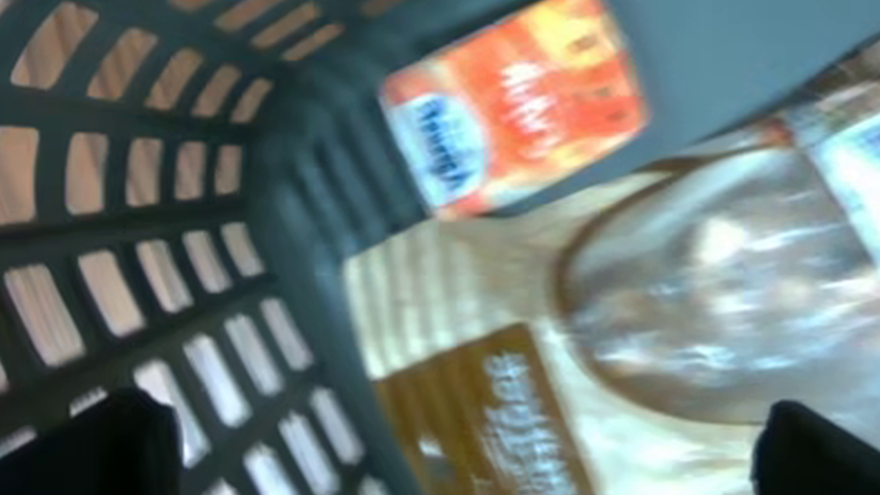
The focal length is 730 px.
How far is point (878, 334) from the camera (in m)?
0.21
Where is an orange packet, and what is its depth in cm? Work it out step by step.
Pixel: (518, 106)
Endpoints: (408, 160), (624, 52)
Size in the image = sqrt((624 - 408)^2 + (160 - 52)^2) = 241 px
Physical size: about 8.3 cm
Distance from the camera = focal length * physical size / size in the image = 730 * 8.3 / 241 = 25.1 cm
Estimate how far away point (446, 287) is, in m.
0.25
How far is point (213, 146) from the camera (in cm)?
23.5
